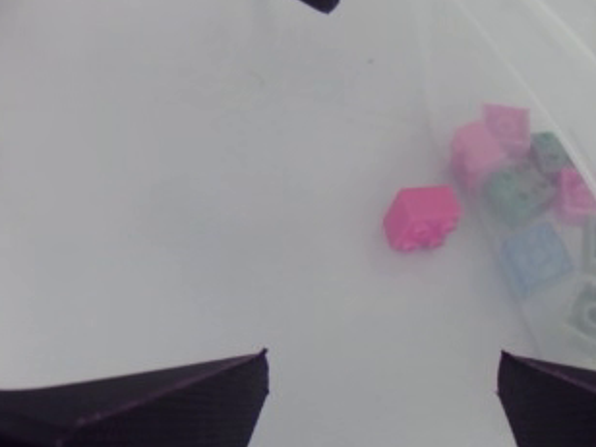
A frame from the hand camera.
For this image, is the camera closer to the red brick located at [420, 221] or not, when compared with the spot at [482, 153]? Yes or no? Yes.
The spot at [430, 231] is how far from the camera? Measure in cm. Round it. Approx. 22 centimetres.
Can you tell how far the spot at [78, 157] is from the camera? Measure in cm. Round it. Approx. 24 centimetres.
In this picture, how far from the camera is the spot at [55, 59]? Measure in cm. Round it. Approx. 29 centimetres.
